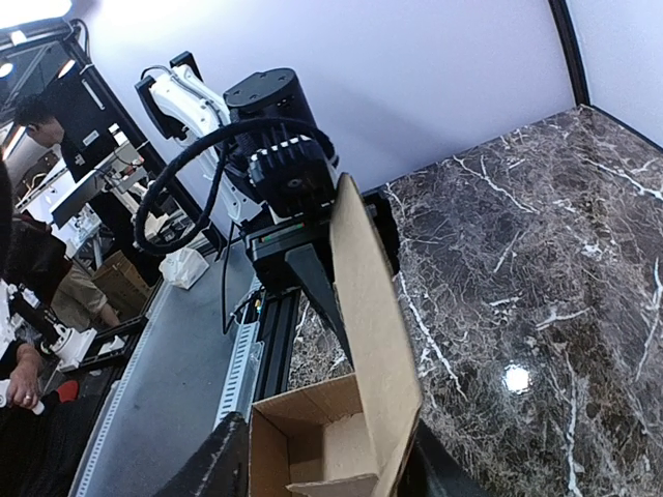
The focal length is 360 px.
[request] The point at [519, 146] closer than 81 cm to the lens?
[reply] yes
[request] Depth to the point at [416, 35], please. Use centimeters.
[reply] approx. 61.8 cm
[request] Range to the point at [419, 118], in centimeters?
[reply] approx. 72.4 cm
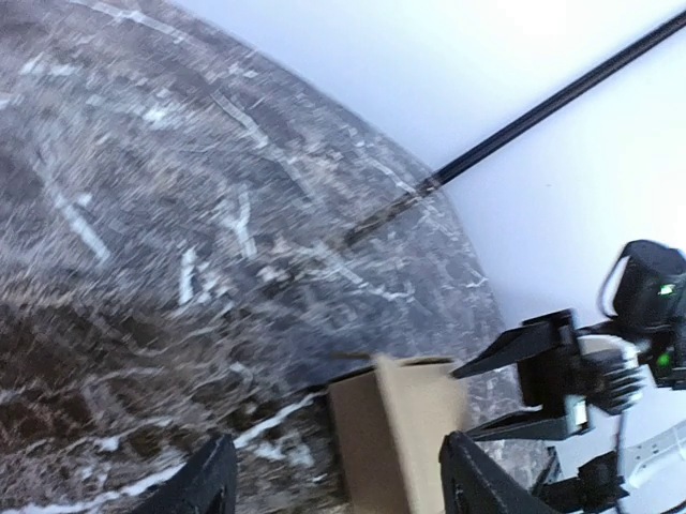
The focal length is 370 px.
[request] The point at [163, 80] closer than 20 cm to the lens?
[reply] no
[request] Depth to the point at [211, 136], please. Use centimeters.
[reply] approx. 30.2 cm
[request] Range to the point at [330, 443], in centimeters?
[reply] approx. 23.7 cm
